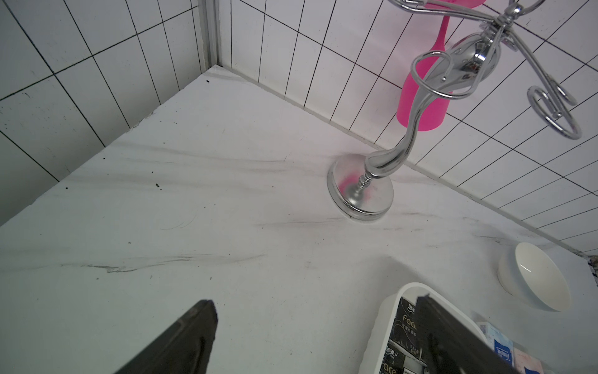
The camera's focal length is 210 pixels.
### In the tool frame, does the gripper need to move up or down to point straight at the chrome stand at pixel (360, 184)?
down

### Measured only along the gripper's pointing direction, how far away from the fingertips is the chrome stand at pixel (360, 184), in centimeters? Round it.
32 cm

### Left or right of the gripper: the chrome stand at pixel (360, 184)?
right

